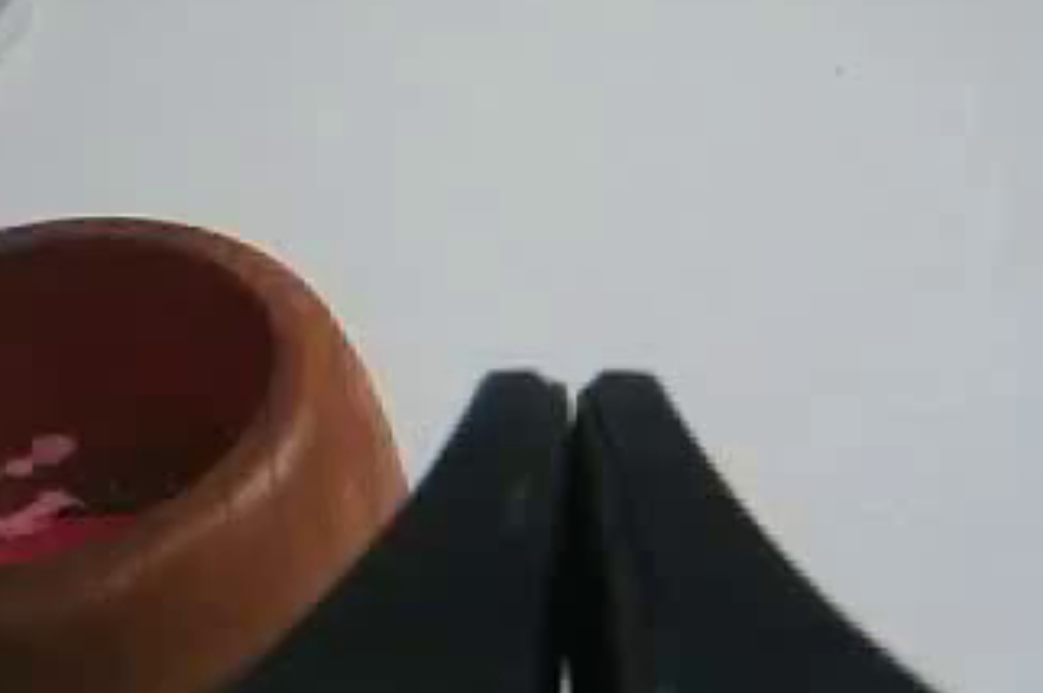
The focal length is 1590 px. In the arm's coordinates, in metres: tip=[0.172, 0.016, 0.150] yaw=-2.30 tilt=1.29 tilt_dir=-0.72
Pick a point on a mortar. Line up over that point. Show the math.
Mortar: at (37, 558)
Spot straight below the gripper: below the image
Error right in the image ≈ -0.072 m
Error up in the image ≈ 0.064 m
Image right, in the arm's axes = (cos(yaw), sin(yaw)) = (cos(-2.30), sin(-2.30)) = (-0.666, -0.746)
Image up, in the arm's axes = (-sin(yaw), cos(yaw)) = (0.746, -0.666)
Move = error right × image right + error up × image up = -0.072 × (-0.666, -0.746) + 0.064 × (0.746, -0.666) = (0.096, 0.011) m
Goal = tip + move = (0.172, 0.016) + (0.096, 0.011) = (0.268, 0.027) m
Distance to move = √(0.096² + 0.011²) = 0.097 m
Lined up already (within 0.02 m)? 0.097 ≥ 0.02, so no
